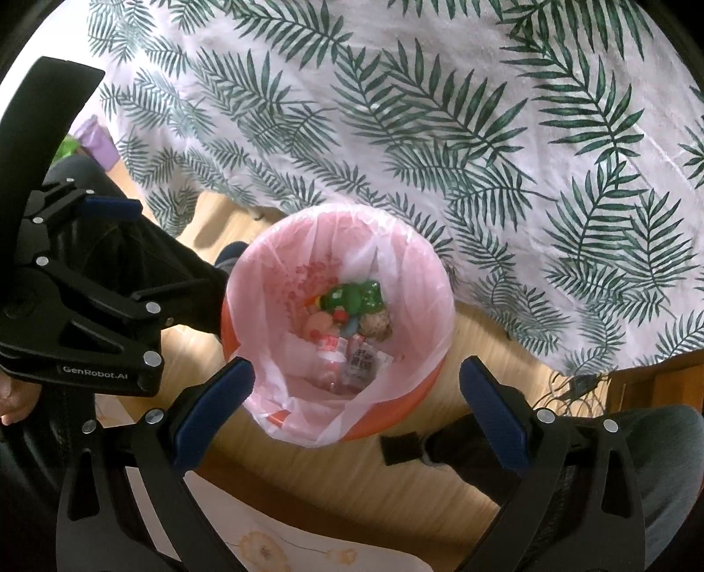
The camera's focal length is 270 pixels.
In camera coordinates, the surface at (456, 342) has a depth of 0.550 metres.
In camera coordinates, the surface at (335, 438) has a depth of 0.259 metres.
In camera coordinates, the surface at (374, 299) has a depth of 0.495 metres.
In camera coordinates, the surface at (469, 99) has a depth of 0.134 metres.
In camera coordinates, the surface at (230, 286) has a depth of 0.330 metres.
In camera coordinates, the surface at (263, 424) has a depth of 0.274 metres.
